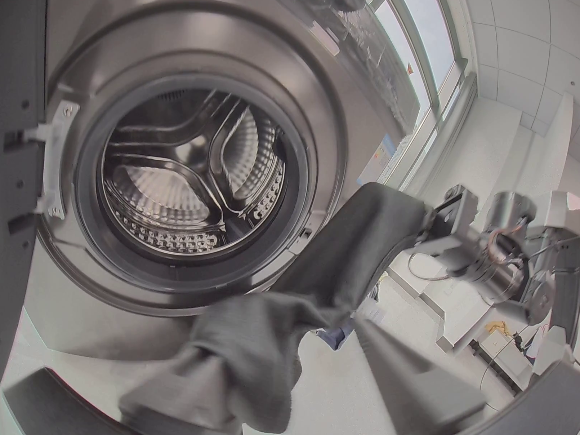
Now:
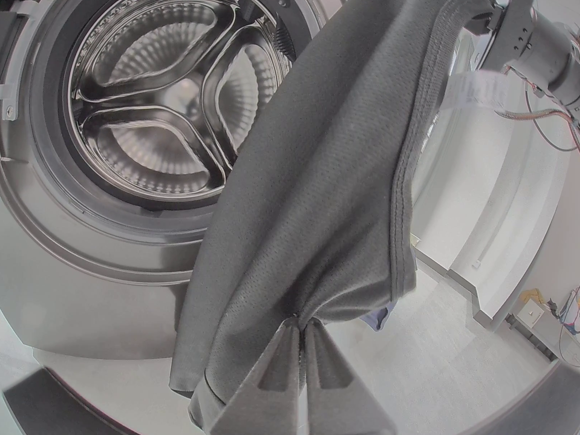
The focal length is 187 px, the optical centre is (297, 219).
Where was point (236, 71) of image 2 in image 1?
[239, 126]
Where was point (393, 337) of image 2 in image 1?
[352, 354]
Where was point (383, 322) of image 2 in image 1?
[340, 344]
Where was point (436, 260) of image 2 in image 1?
[409, 283]
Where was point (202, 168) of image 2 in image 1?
[204, 206]
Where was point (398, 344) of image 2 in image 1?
[355, 361]
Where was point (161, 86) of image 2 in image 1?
[172, 143]
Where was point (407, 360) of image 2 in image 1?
[361, 375]
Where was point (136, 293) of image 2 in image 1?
[160, 321]
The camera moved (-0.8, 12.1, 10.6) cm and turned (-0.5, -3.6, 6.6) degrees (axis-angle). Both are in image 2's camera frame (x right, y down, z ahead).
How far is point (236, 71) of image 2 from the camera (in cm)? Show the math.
Same point in image 1: (239, 126)
Lens distortion: too large to triangulate
Estimated depth ≈ 36.5 cm
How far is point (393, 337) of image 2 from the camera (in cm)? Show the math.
Same point in image 1: (352, 354)
Lens distortion: too large to triangulate
Estimated depth ≈ 61.5 cm
